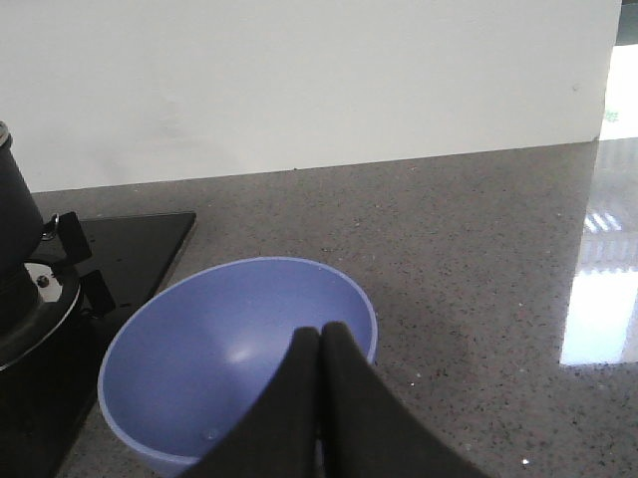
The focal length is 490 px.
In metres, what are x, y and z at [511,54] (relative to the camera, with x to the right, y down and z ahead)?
(0.214, -0.197, 0.556)

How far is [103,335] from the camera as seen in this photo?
395mm

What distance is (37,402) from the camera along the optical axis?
342 mm

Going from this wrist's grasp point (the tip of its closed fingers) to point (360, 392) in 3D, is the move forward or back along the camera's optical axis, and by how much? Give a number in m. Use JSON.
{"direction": "back", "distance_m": 0.035}

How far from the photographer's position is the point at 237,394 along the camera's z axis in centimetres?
31.8

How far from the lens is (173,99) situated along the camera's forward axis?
23.22 inches

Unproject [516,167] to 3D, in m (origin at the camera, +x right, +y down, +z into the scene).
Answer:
(0.220, -0.069, 0.556)

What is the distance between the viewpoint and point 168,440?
27.3cm

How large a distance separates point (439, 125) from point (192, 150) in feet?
1.02

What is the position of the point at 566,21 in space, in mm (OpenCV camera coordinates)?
(262, -223, 529)

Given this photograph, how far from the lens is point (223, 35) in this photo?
1.814ft

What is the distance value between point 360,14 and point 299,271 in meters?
0.35

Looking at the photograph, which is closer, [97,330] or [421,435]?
[421,435]

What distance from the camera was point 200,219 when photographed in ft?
1.78

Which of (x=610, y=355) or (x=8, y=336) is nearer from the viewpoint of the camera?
(x=610, y=355)

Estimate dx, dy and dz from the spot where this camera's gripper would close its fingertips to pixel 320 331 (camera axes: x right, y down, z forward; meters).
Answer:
(-0.002, 0.036, 0.204)

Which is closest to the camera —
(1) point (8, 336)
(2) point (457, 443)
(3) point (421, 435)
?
(3) point (421, 435)

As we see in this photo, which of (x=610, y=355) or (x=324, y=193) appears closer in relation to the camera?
(x=610, y=355)

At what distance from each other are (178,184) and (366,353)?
44.5 centimetres

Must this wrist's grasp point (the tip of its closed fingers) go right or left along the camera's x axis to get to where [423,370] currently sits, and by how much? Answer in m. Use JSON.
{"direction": "right", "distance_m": 0.066}

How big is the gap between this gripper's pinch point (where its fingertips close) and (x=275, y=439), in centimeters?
4.8

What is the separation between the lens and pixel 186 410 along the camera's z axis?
298mm

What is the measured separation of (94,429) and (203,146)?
0.38 meters

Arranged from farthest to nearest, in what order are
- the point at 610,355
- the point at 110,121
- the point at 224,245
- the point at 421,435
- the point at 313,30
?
the point at 110,121 > the point at 313,30 > the point at 224,245 > the point at 610,355 > the point at 421,435

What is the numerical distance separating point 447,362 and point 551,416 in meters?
0.07

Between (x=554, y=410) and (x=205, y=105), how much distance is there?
48.6 centimetres

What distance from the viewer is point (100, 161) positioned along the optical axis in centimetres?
63.6
